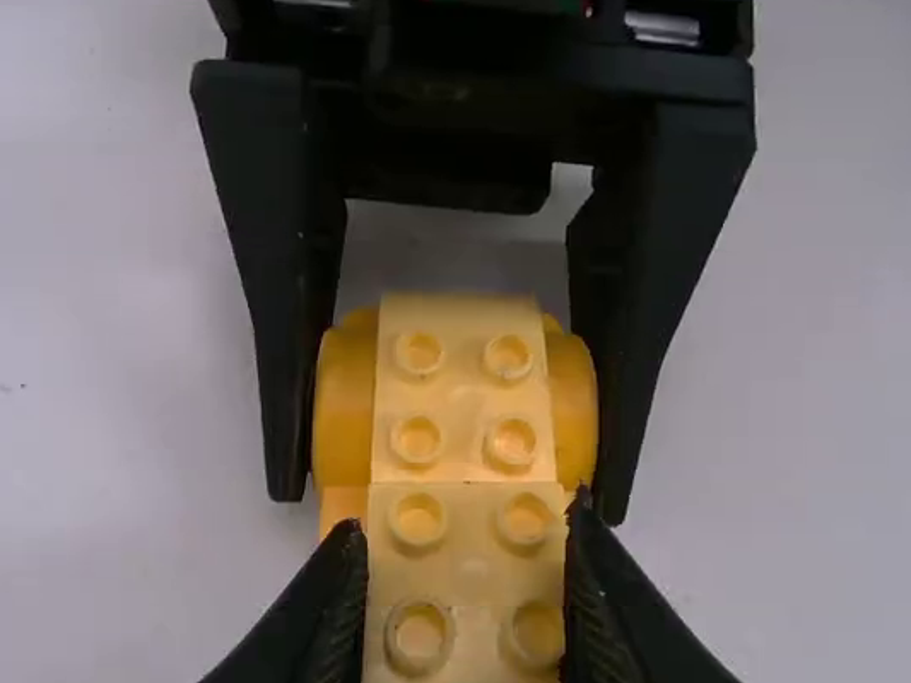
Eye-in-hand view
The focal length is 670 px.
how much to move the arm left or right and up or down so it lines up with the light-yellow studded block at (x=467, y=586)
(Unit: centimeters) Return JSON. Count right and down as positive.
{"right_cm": 0.0, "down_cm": 0.4}
